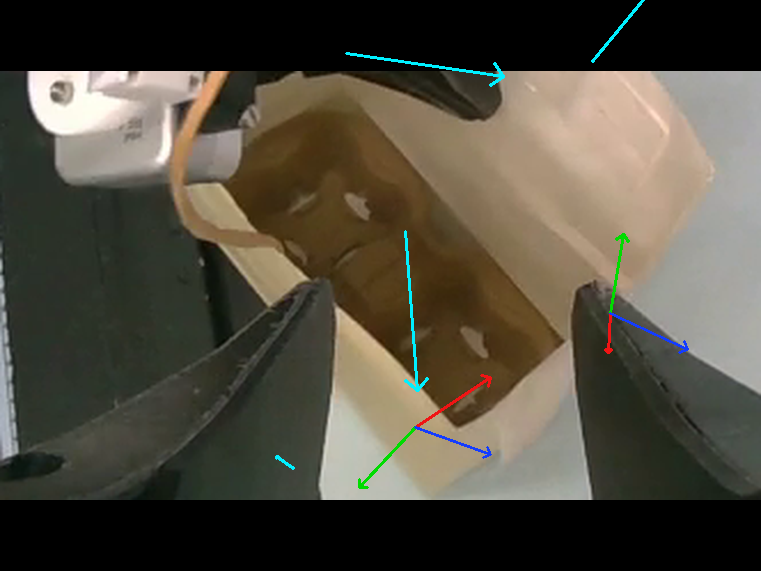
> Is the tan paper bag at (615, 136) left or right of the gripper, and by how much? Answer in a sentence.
For the fingers to line up with the tan paper bag at (615, 136), the hand should shift 2.3 in to the right.
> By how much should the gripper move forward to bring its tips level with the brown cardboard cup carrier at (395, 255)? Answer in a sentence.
The remaining forward travel before the fingers are even with the brown cardboard cup carrier at (395, 255) is 8.2 in.
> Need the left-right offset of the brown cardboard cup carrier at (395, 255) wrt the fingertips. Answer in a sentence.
Measured sideways from the fingers, the position of the brown cardboard cup carrier at (395, 255) is 1.4 in to the left.
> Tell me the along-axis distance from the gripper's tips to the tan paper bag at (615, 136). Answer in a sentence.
Depth-wise, along the approach, the tan paper bag at (615, 136) lies in front of the fingers by 5.6 in.
